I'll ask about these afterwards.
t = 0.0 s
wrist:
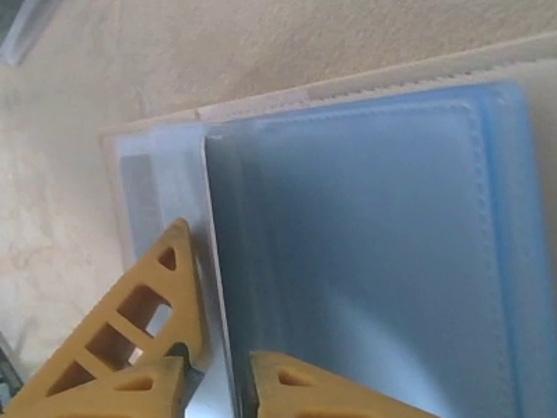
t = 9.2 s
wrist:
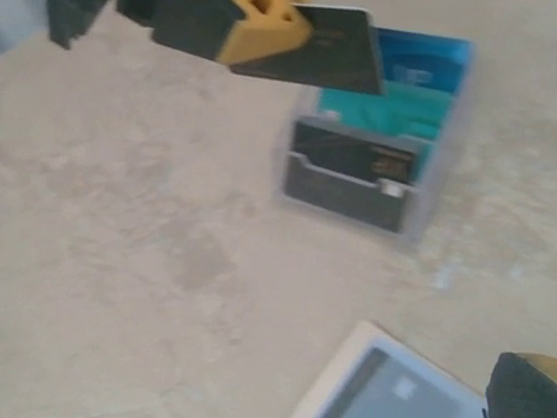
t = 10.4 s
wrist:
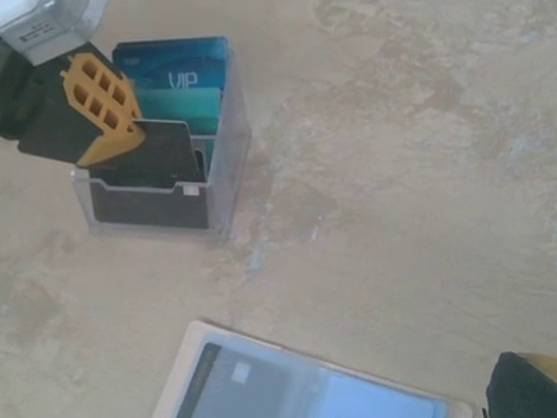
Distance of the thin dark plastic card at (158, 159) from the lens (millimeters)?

348mm.

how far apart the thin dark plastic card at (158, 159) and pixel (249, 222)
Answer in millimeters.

76mm.

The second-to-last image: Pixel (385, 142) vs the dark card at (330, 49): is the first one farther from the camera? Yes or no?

Yes.

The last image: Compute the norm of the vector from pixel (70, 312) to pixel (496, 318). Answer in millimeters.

263mm.

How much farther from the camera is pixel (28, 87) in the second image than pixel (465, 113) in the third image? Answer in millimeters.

176mm.

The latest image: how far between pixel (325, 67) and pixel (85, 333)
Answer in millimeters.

265mm.

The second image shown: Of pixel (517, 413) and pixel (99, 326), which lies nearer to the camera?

Pixel (517, 413).

